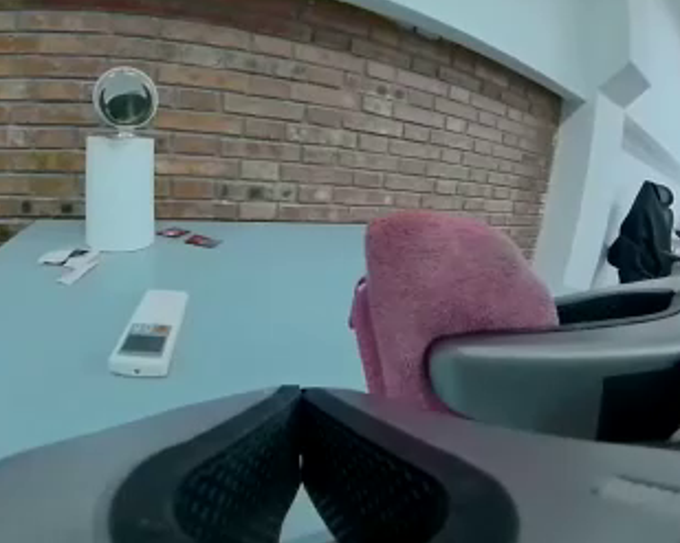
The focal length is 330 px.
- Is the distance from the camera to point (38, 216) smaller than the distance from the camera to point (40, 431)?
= no
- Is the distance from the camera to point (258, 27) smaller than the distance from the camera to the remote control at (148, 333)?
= no
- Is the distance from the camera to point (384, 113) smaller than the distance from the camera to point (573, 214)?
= yes
